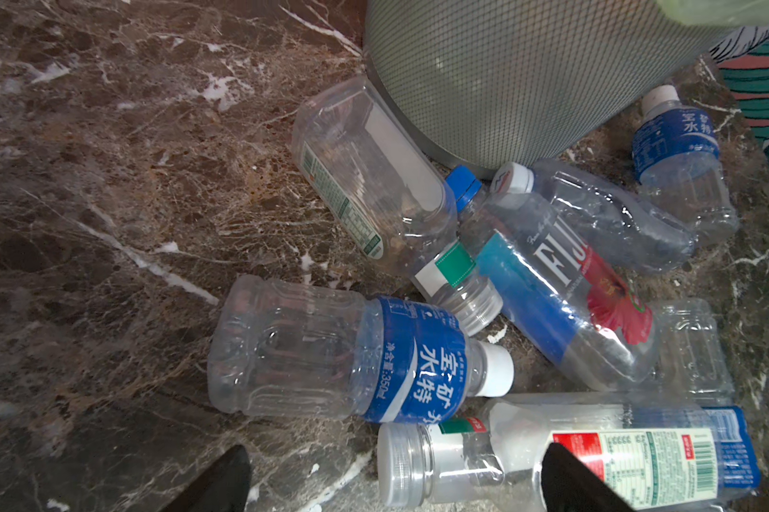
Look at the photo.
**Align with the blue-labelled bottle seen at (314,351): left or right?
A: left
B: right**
A

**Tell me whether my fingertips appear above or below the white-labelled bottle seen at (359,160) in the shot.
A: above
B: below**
B

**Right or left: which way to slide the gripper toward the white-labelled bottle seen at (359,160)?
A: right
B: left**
B

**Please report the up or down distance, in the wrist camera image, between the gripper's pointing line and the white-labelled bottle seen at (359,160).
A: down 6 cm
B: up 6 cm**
B

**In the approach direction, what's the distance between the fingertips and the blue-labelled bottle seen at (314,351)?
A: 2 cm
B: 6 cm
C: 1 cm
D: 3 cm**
B

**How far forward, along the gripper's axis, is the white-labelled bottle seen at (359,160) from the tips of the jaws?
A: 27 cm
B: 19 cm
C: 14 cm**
C

